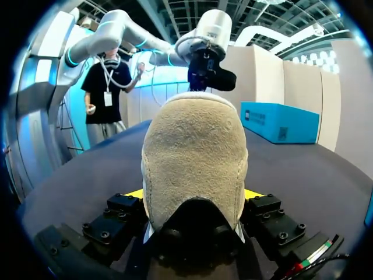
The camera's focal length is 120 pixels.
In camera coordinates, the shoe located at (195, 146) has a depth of 7.5 cm.
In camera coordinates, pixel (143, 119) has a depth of 190.8 cm.
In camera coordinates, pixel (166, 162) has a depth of 7.4 cm.
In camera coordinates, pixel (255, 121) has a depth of 49.9 cm.
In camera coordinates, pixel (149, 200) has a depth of 7.3 cm.
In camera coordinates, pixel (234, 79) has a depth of 23.8 cm.
